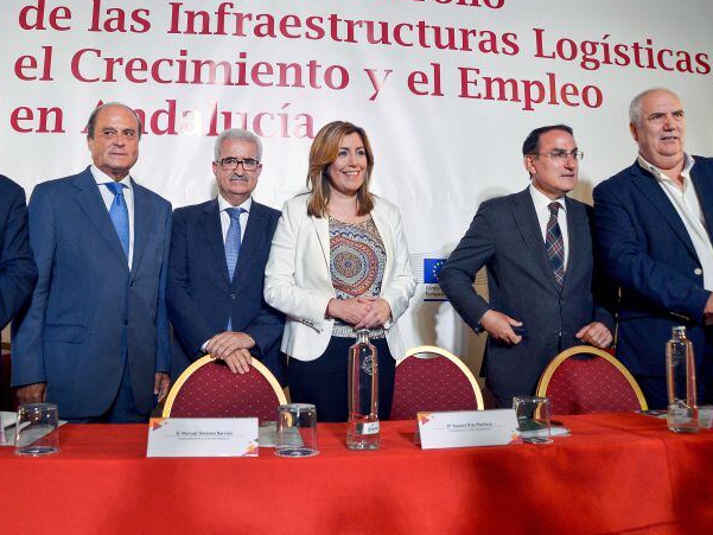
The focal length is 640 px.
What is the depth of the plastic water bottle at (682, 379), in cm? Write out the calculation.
Endpoints: (680, 325), (683, 432)
Real span ≈ 26.2 cm
Span in the image = √((683 − 680)² + (432 − 325)²) = 107 px
Distance = focal length × real span / span in the image = 640 × 26.2 / 107 = 156.7 cm
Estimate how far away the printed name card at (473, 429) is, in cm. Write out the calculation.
Endpoints: (416, 431), (518, 427)
Real span ≈ 20.7 cm
Span in the image = √((518 − 416)² + (431 − 427)²) = 102 px
Distance = focal length × real span / span in the image = 640 × 20.7 / 102 = 129.9 cm
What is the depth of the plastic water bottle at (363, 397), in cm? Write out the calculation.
Endpoints: (364, 329), (364, 450)
Real span ≈ 26.9 cm
Span in the image = 450 − 329 = 121 px
Distance = focal length × real span / span in the image = 640 × 26.9 / 121 = 142.3 cm
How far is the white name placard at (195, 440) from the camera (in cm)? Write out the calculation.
Endpoints: (146, 439), (258, 438)
Real span ≈ 21.7 cm
Span in the image = √((258 − 146)² + (439 − 438)²) = 112 px
Distance = focal length × real span / span in the image = 640 × 21.7 / 112 = 124.0 cm
